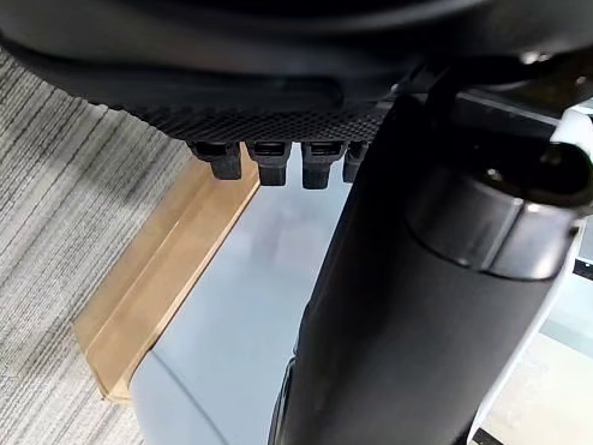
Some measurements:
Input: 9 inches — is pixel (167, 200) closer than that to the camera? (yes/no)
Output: no
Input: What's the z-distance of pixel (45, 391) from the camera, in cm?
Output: ~56.5 centimetres
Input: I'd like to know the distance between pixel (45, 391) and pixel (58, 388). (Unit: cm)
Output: ~1.7 centimetres
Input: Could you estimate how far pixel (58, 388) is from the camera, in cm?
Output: ~57.7 centimetres
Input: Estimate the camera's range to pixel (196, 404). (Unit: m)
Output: ~0.389 metres
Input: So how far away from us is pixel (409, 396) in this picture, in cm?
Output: ~7.0 centimetres
